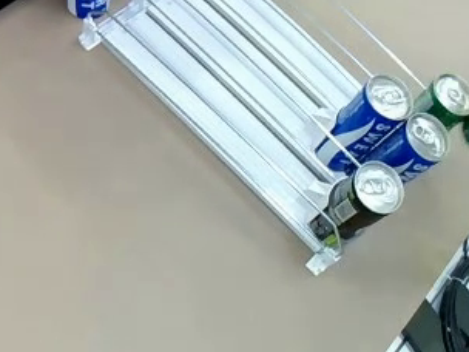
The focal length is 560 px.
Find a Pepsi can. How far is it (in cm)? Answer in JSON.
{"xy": [381, 105], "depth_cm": 50.9}
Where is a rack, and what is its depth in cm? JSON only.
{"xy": [252, 79], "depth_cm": 63.8}
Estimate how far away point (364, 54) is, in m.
0.705
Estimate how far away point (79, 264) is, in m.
0.534
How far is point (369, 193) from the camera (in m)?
0.498
